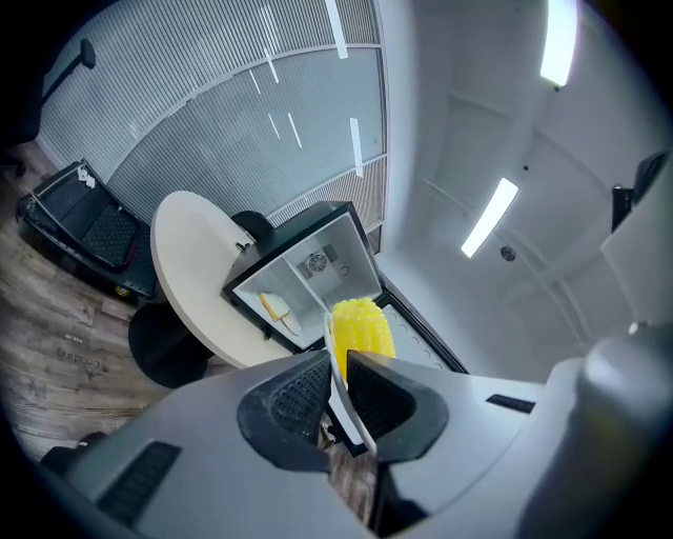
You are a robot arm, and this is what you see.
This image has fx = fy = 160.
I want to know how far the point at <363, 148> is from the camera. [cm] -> around 133.2 cm
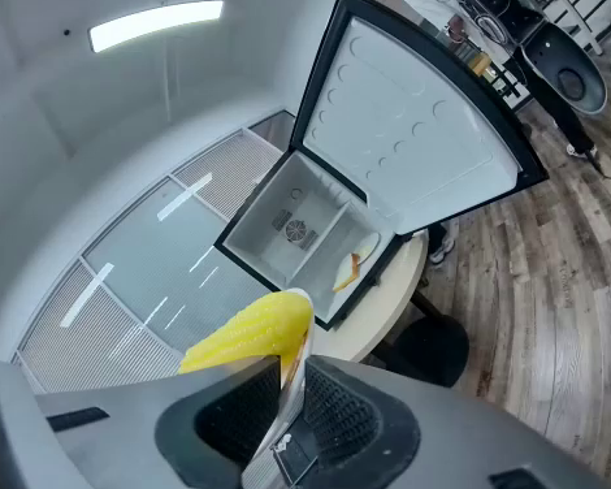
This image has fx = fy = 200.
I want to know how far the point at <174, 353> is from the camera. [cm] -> around 111.3 cm
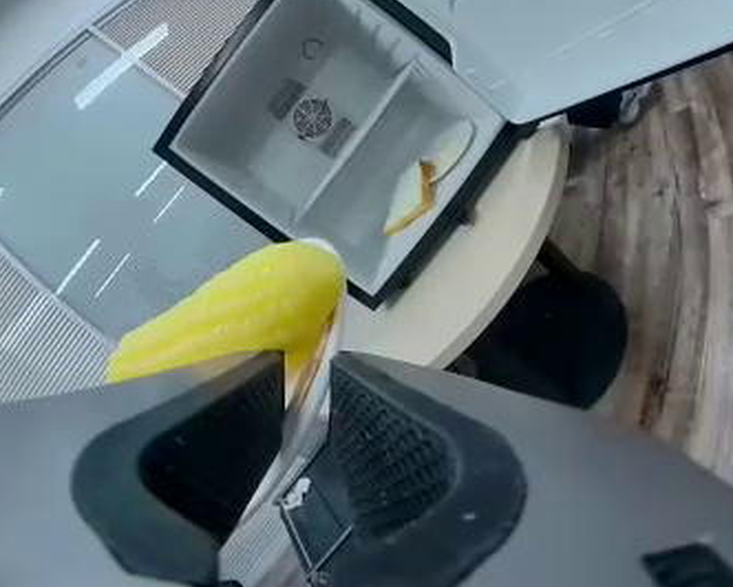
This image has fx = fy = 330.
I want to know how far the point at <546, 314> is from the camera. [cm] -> around 111.5 cm
